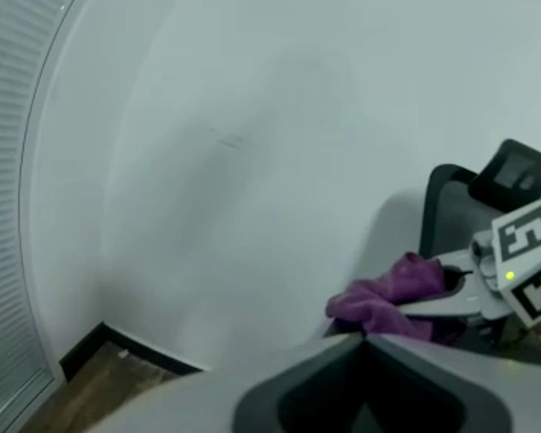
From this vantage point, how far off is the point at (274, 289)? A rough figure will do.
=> 66 cm
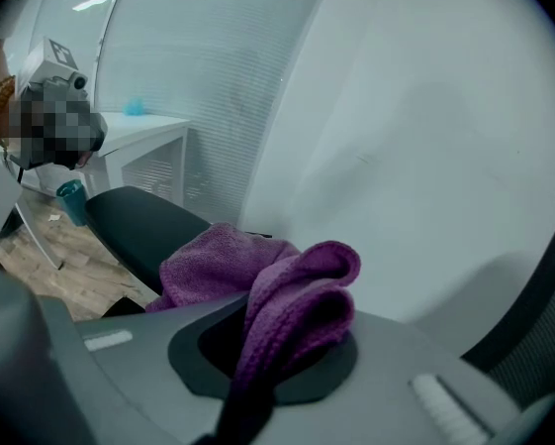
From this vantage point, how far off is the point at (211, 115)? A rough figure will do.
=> 60 cm
